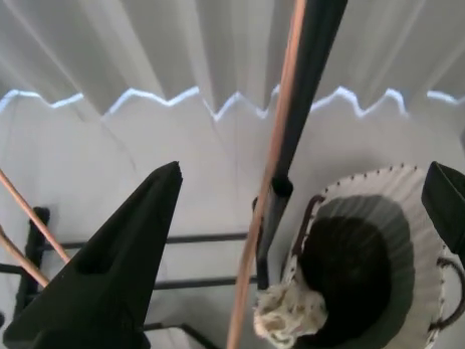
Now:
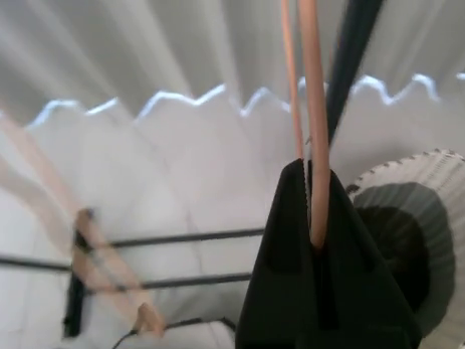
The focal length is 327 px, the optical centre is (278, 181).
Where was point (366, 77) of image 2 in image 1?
[339, 89]
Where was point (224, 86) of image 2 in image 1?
[198, 89]
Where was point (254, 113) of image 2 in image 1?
[227, 117]
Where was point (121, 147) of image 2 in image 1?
[86, 144]
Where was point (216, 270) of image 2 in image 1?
[180, 275]
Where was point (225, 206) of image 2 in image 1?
[192, 210]
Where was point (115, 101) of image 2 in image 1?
[82, 96]
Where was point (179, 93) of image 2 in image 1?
[150, 92]
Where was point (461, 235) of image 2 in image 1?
[421, 249]
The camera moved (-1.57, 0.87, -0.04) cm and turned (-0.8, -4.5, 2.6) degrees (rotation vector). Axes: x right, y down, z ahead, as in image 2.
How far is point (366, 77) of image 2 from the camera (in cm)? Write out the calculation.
Match in image 1: (339, 89)
Lens distortion: small
With the camera's turn undone = (339, 89) rotated by (0.8, 4.5, -2.6) degrees = (362, 79)
Disparity in x = 362 − 366 = -4 px, too small to triangulate
Depth ≈ 126.5 cm
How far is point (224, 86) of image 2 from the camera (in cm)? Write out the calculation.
Match in image 1: (198, 89)
Lens distortion: small
With the camera's turn undone = (198, 89) rotated by (0.8, 4.5, -2.6) degrees = (220, 89)
Disparity in x = 220 − 224 = -4 px, too small to triangulate
Depth ≈ 124.2 cm
